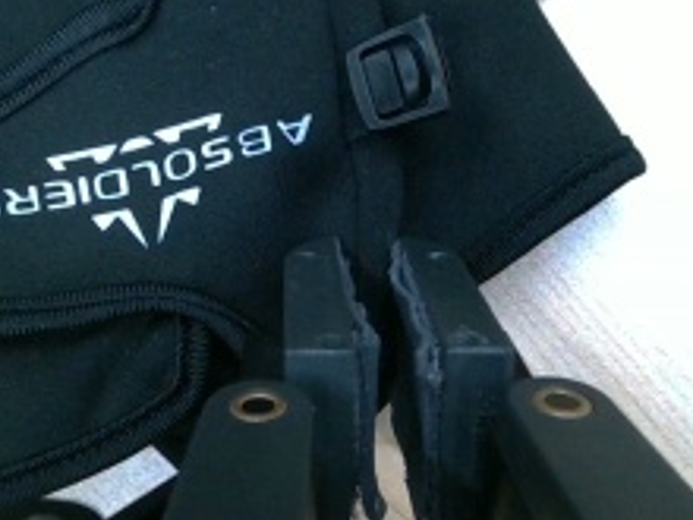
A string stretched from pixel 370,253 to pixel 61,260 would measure 42 millimetres.
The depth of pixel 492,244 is 97 millimetres.
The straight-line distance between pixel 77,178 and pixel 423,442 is 56 millimetres.
